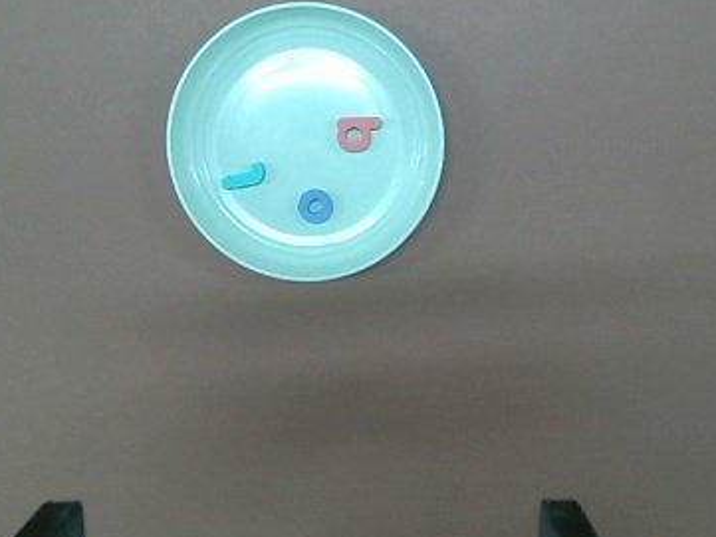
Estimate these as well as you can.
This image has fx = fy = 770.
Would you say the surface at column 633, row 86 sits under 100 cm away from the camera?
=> Yes
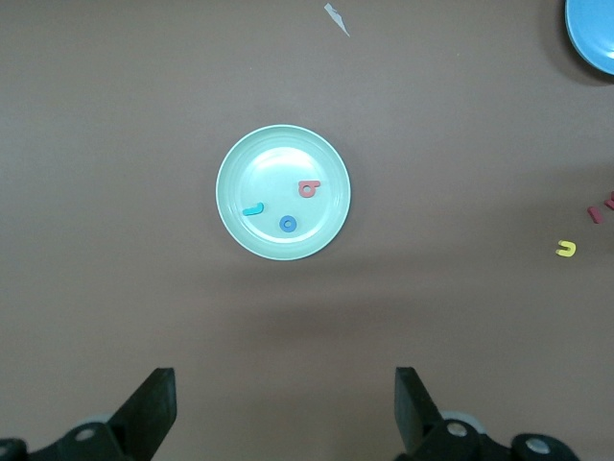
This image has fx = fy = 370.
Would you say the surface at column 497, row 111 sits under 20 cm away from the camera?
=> No
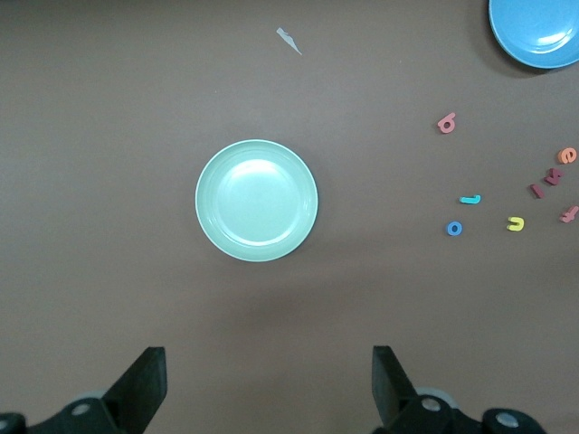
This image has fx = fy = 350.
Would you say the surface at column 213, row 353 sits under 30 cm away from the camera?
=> No
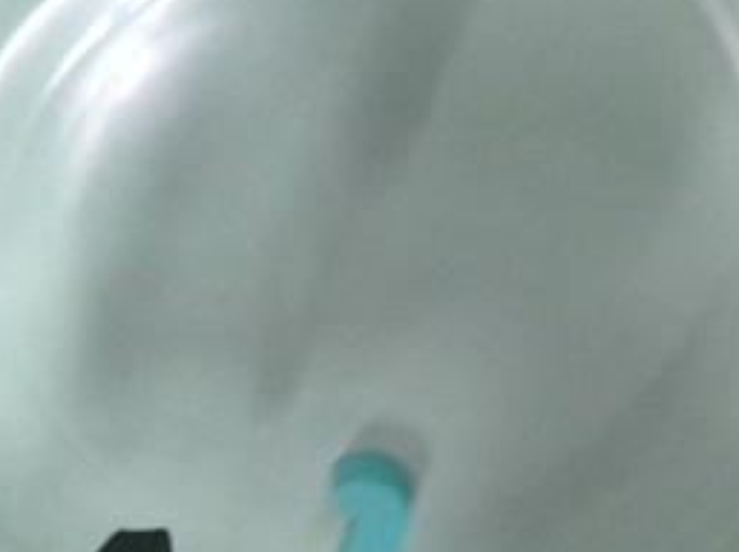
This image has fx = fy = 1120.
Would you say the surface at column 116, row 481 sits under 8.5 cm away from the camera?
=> No
